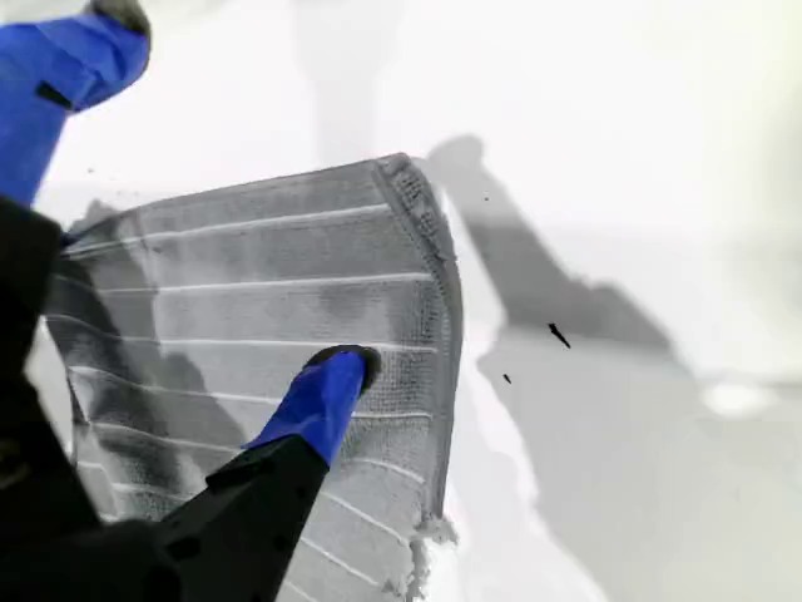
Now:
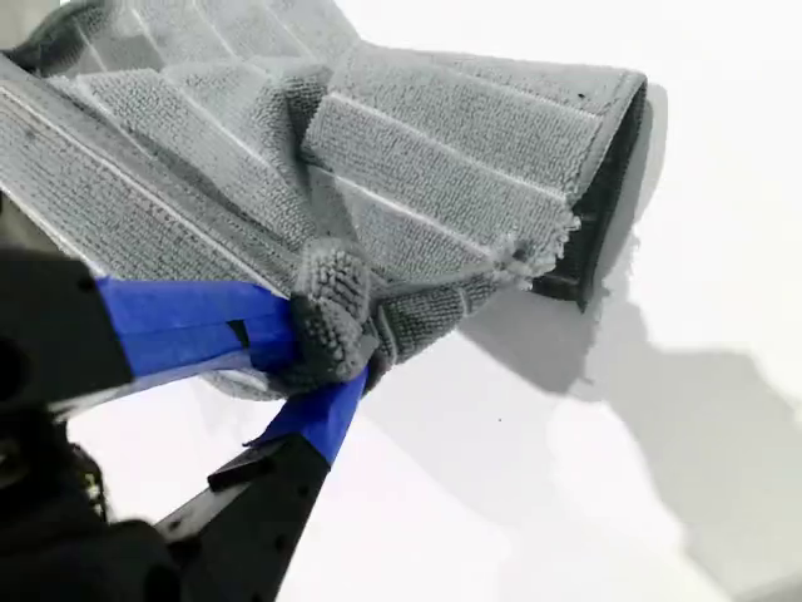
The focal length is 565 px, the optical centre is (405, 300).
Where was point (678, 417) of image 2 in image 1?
out of view
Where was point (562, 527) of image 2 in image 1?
out of view
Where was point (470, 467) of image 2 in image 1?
out of view
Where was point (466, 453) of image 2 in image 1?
out of view
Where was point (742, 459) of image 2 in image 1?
out of view
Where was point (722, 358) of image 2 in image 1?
out of view
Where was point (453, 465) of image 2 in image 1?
out of view
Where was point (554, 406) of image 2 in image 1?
out of view
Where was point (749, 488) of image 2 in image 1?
out of view
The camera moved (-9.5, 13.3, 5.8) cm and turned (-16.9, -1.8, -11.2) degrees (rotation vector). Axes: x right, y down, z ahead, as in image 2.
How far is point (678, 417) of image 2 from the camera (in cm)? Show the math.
In image 1: out of view, so can't triangulate
Depth ≈ 20.7 cm
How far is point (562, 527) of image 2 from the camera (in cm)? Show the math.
In image 1: out of view, so can't triangulate
Depth ≈ 25.0 cm
